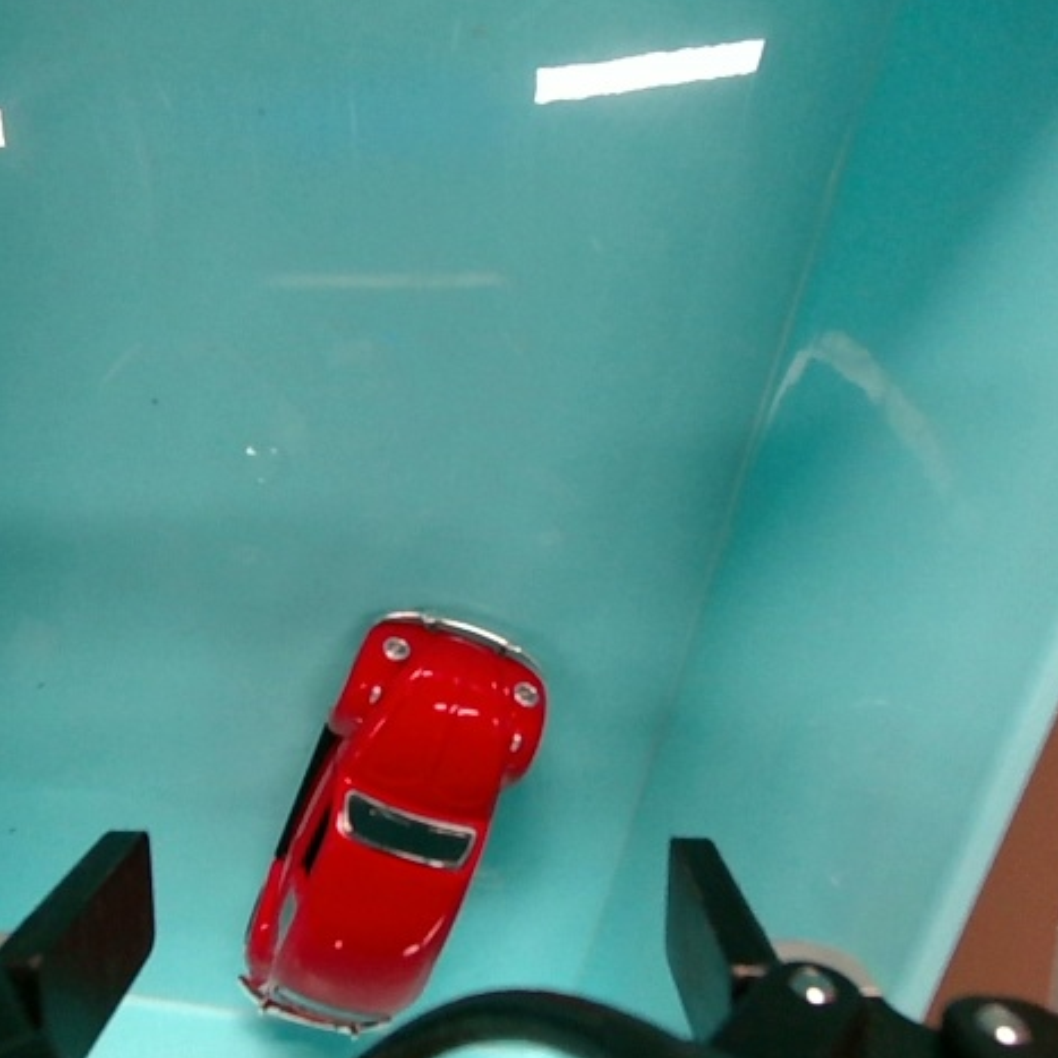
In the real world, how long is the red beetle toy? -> 4.2 in
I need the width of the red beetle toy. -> 1.8 in
